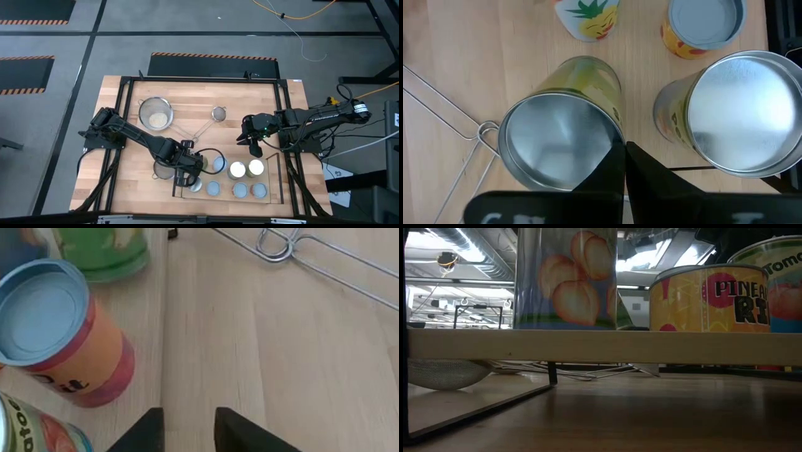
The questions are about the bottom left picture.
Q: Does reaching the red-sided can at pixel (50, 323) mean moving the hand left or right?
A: Left!
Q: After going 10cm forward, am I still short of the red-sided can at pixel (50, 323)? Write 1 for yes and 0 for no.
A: 0
